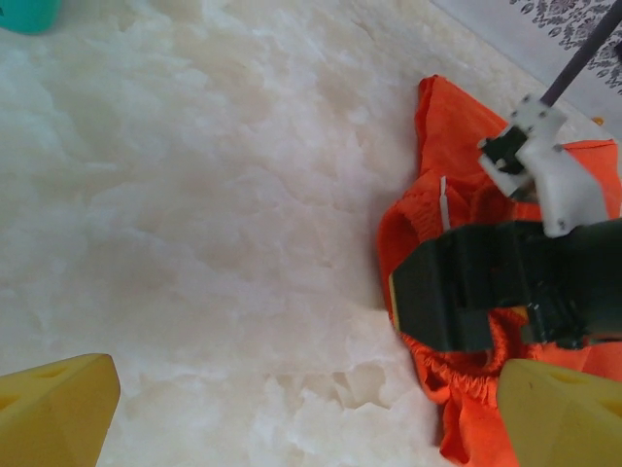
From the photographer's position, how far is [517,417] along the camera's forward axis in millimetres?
87

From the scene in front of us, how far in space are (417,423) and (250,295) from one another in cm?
13.7

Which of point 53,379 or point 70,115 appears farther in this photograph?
point 70,115

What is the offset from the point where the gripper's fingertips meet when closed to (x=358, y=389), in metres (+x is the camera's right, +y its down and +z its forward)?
(0.031, 0.058, 0.135)

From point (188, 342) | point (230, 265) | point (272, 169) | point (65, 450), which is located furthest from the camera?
point (272, 169)

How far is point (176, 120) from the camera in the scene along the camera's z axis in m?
0.226

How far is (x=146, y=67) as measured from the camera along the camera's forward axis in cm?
22.7

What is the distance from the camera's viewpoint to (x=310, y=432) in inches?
8.11

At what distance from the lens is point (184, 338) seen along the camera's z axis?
18.9 centimetres

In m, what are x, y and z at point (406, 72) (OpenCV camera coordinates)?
(0.098, -0.158, 0.366)

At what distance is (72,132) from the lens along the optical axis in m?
0.194

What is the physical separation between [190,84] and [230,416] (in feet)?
0.640

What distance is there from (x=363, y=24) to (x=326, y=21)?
49 mm

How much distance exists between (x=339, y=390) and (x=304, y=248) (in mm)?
87

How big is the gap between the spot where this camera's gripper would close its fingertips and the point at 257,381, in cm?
11.8

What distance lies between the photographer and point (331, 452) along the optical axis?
20.8cm

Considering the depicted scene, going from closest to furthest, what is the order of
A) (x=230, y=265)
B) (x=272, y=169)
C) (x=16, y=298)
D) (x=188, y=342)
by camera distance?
(x=16, y=298) → (x=188, y=342) → (x=230, y=265) → (x=272, y=169)

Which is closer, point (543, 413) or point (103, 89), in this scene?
point (543, 413)

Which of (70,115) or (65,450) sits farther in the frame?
(70,115)

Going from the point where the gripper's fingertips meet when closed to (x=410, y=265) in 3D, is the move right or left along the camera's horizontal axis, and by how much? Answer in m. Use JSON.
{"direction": "right", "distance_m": 0.060}

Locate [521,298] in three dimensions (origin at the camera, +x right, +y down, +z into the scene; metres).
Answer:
(0.100, 0.028, 0.176)

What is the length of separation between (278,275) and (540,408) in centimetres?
16.2

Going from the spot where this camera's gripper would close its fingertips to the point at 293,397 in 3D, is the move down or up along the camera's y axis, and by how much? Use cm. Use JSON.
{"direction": "down", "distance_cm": 5.3}

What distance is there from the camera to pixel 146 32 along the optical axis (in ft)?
0.770

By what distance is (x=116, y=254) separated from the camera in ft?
0.610

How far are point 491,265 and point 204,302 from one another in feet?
0.483

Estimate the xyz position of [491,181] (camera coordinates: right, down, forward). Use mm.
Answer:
(130, -39, 266)
